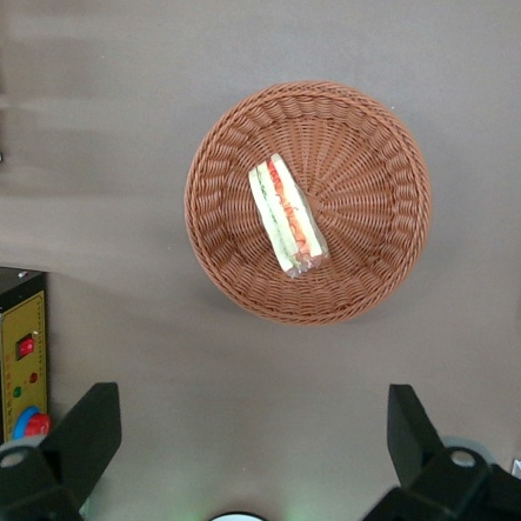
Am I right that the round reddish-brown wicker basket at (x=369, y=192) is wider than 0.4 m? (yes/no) No.
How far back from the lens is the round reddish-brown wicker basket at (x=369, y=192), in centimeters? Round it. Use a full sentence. The z-distance from the camera to the round reddish-brown wicker basket at (x=369, y=192) is 58 cm.
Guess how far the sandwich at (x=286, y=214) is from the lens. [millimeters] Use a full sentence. In camera coordinates, the sandwich at (x=286, y=214) has a depth of 512 mm.
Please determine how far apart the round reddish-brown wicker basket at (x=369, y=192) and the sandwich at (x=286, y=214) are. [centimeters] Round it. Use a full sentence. The direct distance between the round reddish-brown wicker basket at (x=369, y=192) and the sandwich at (x=286, y=214) works out to 13 cm.
